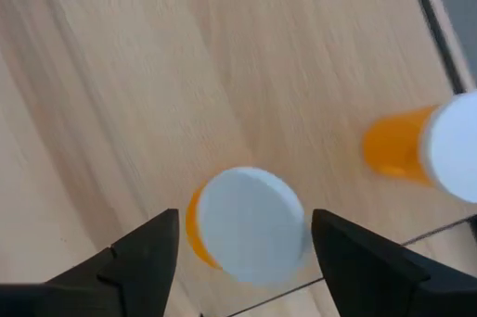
end effector tip to the bottle at (243, 227) distance (inches) ... 0.8
